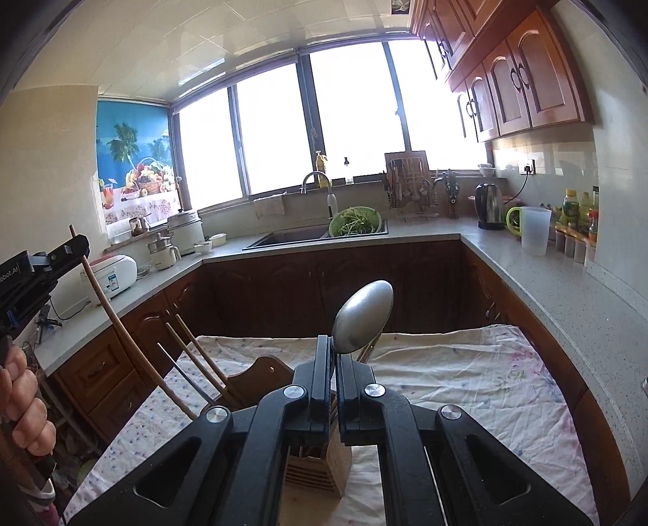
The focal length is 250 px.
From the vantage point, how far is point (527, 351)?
35.1 centimetres

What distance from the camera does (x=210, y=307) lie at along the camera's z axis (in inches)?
55.68

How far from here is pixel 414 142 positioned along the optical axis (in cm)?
153.3

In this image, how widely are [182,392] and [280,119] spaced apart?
76.25 inches

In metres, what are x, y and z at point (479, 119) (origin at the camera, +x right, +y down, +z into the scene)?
(0.832, -0.875, 0.985)

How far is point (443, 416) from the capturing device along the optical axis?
0.064 m

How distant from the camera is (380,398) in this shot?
0.246ft

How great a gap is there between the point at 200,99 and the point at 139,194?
1037mm

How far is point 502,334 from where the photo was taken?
0.410m

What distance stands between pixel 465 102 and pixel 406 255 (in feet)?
3.558

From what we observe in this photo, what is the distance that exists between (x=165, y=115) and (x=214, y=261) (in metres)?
1.713

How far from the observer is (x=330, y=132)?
162.4 cm

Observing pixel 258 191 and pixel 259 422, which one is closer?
pixel 259 422

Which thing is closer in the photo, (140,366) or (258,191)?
(140,366)

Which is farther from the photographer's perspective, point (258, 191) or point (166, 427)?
point (258, 191)

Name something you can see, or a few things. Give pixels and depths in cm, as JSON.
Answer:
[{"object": "spoon", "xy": [362, 318], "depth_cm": 10.3}]

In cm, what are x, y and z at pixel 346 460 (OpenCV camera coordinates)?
(1.9, 21.0, 23.0)

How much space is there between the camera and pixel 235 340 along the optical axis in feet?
1.838
